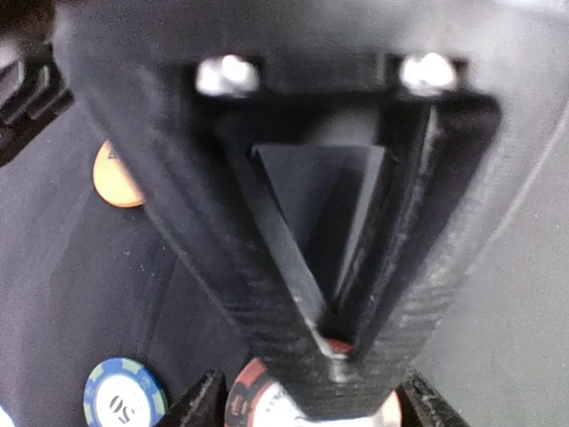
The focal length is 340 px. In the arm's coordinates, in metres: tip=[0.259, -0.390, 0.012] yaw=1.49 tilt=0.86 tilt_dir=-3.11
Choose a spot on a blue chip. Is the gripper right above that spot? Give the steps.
Blue chip: at (124, 400)
Spot straight below the gripper: (311, 387)
Offset right in the image ≈ -0.070 m
Offset up in the image ≈ -0.013 m
Image right, in the arm's axes = (cos(yaw), sin(yaw)) = (cos(1.49), sin(1.49)) = (0.081, 0.997)
Image up, in the arm's axes = (-sin(yaw), cos(yaw)) = (-0.997, 0.081)
Move = offset right × image right + offset up × image up = -0.070 × (0.081, 0.997) + (-0.013) × (-0.997, 0.081) = (0.007, -0.071) m
Goal = tip + move = (0.259, -0.390) + (0.007, -0.071) = (0.266, -0.461) m
Distance to move = √(0.007² + (-0.071)²) = 0.071 m
Lined up (within 0.02 m)? 0.071 ≥ 0.02, so no
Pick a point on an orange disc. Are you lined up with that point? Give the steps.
Orange disc: at (115, 185)
Spot straight below the gripper: (311, 387)
Offset right in the image ≈ -0.087 m
Offset up in the image ≈ 0.074 m
Image right, in the arm's axes = (cos(yaw), sin(yaw)) = (cos(1.49), sin(1.49)) = (0.081, 0.997)
Image up, in the arm's axes = (-sin(yaw), cos(yaw)) = (-0.997, 0.081)
Move = offset right × image right + offset up × image up = -0.087 × (0.081, 0.997) + 0.074 × (-0.997, 0.081) = (-0.081, -0.081) m
Goal = tip + move = (0.259, -0.390) + (-0.081, -0.081) = (0.178, -0.471) m
Distance to move = √((-0.081)² + (-0.081)²) = 0.115 m
Lined up (within 0.02 m)? 0.115 ≥ 0.02, so no
